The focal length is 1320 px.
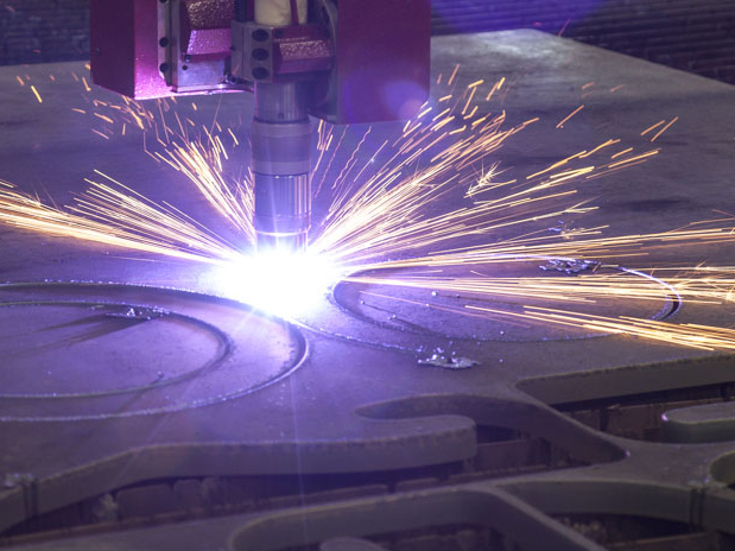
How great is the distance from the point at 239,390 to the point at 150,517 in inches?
18.2

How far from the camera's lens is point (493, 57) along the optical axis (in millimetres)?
7961

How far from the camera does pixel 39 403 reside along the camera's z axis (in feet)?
9.18

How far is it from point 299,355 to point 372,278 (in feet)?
2.29

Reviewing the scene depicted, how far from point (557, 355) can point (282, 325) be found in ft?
2.30

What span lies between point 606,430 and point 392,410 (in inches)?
21.4

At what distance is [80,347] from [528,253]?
1508 mm

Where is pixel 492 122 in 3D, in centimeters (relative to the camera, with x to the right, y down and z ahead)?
(57, -70, 607)

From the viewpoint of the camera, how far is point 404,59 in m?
3.04

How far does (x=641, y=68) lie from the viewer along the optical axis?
753 cm

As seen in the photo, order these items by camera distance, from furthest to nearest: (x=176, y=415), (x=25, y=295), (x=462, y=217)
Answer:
(x=462, y=217), (x=25, y=295), (x=176, y=415)

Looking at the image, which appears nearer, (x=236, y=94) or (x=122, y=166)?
(x=122, y=166)

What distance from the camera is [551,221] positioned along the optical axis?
4431 millimetres

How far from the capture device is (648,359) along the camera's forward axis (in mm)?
3118

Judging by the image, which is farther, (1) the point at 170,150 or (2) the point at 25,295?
(1) the point at 170,150

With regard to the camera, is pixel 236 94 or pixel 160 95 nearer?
pixel 160 95

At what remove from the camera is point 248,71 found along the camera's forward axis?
3028 mm

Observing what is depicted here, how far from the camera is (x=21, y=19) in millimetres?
8086

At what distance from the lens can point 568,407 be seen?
3.11m

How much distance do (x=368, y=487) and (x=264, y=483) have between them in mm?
213

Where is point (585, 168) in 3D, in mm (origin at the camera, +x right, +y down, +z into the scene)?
(850, -418, 5173)

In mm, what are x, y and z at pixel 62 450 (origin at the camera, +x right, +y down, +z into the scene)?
(-592, 340, 2547)

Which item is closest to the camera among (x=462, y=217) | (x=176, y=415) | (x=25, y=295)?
(x=176, y=415)
